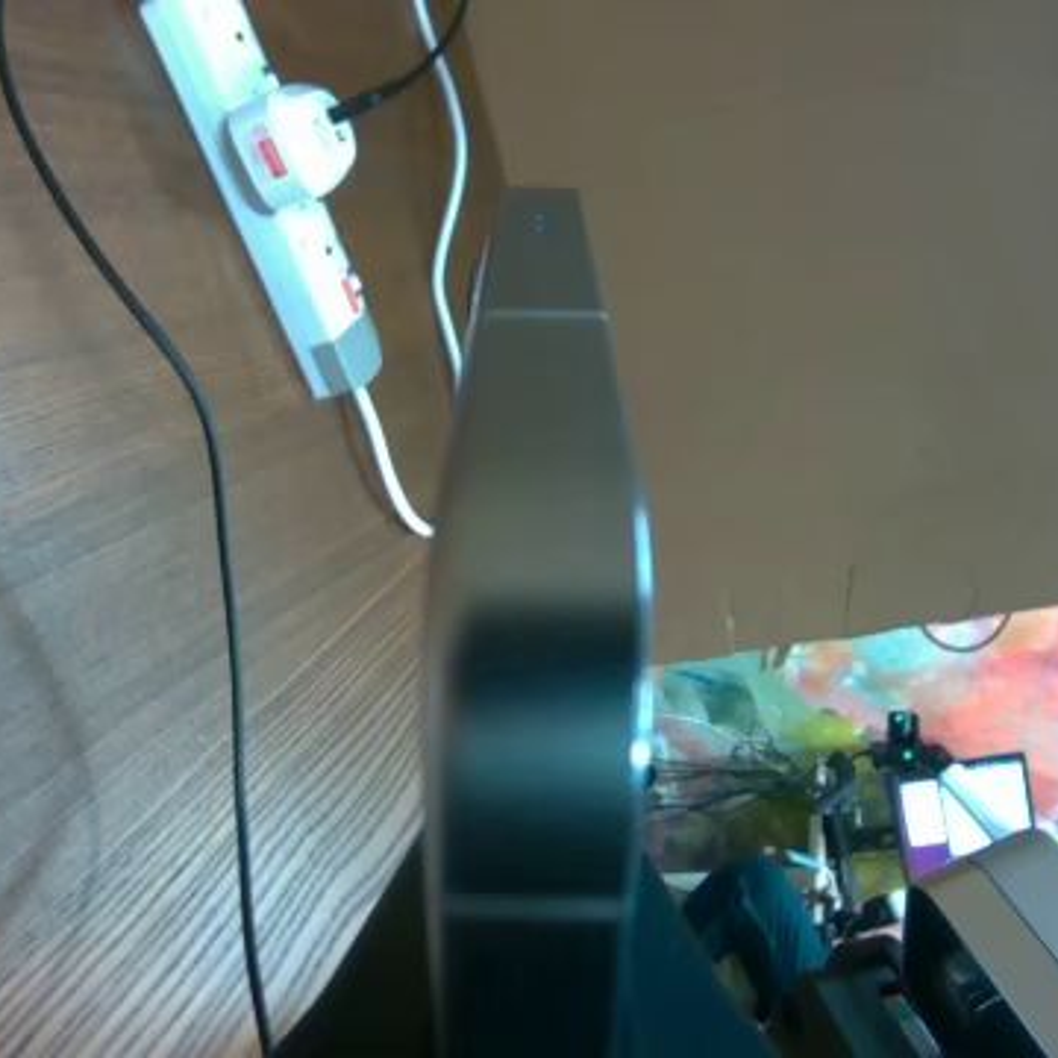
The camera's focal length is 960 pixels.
true width of the white plug @ (298, 151): 5.1 cm
the white plug @ (298, 151) distance from viewpoint: 43.5 cm
